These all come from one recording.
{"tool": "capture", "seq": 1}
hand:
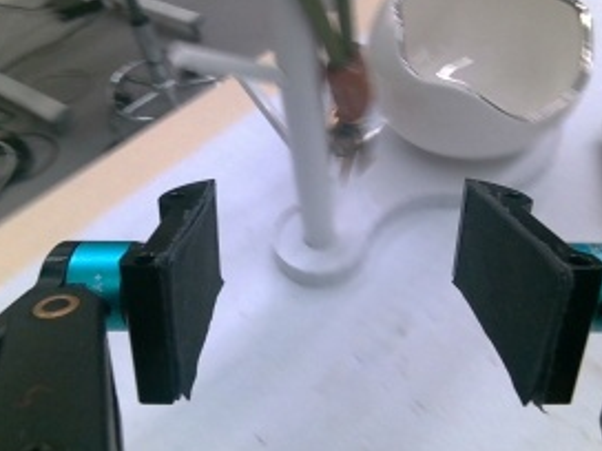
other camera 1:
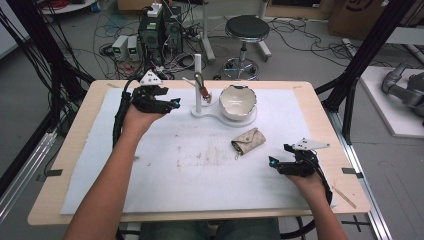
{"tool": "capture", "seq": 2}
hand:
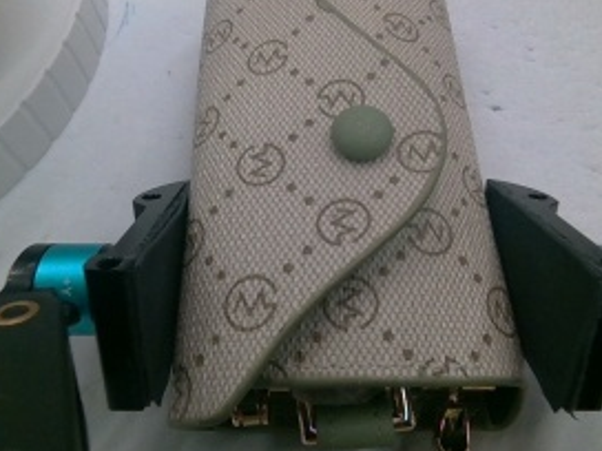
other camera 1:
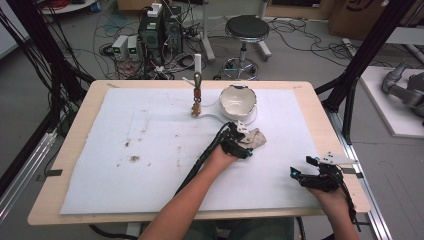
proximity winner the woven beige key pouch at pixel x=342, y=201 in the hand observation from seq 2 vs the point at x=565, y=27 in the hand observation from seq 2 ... the woven beige key pouch at pixel x=342, y=201 in the hand observation from seq 2
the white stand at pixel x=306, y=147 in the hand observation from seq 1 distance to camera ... 9.1 in
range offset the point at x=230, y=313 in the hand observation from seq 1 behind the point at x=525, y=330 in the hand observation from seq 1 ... 7.9 in
